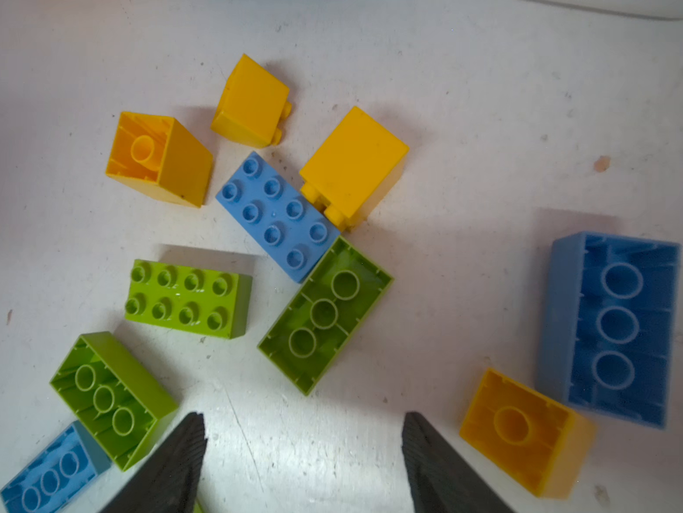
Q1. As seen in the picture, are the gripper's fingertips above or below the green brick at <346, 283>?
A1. below

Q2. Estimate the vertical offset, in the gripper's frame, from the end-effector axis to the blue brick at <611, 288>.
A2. up 2.6 centimeters

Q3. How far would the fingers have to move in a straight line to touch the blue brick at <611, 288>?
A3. 13.4 centimeters

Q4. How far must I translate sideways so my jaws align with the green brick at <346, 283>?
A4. right 2.4 centimeters

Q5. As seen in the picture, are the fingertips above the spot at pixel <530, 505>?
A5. yes

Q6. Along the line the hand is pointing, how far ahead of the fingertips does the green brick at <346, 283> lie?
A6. 6.0 centimeters

